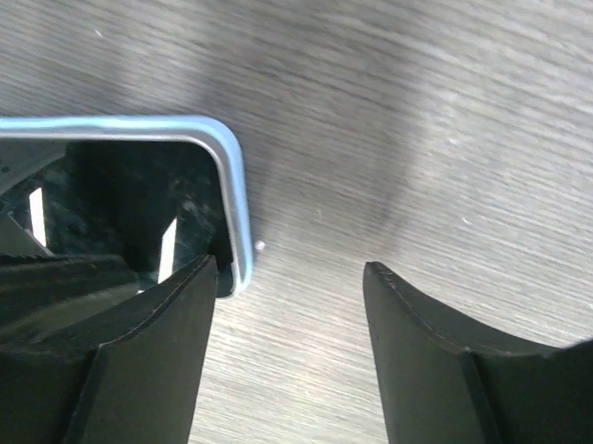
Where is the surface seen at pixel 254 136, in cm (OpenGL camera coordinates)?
(-1.5, 3.1, -14.1)

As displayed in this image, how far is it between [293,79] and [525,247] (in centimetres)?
10.9

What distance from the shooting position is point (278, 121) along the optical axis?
13.8cm

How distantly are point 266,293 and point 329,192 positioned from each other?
5.8 centimetres

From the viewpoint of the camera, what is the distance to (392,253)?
0.160 meters

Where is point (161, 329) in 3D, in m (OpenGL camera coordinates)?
(-0.031, -0.025, -0.091)

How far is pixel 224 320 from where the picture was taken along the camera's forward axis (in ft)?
0.625

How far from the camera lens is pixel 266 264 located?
17.0 centimetres

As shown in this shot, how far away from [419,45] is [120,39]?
9.7 cm

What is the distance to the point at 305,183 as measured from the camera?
0.488ft

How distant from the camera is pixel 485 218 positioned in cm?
14.7

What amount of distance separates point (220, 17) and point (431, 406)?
0.122m

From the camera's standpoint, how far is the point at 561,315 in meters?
0.166

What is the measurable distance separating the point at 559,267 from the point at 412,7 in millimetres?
114

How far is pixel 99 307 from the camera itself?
0.440 feet

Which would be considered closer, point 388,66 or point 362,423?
point 388,66

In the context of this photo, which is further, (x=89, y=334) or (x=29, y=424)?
(x=89, y=334)

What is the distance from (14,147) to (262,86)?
0.093 meters

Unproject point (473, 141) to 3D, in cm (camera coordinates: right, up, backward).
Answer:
(6.0, 2.7, -13.3)

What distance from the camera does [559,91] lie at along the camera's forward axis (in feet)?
0.401

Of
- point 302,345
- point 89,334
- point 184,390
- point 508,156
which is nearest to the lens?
point 89,334

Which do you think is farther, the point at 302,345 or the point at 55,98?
the point at 302,345

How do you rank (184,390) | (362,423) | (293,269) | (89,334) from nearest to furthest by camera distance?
(89,334) → (184,390) → (293,269) → (362,423)
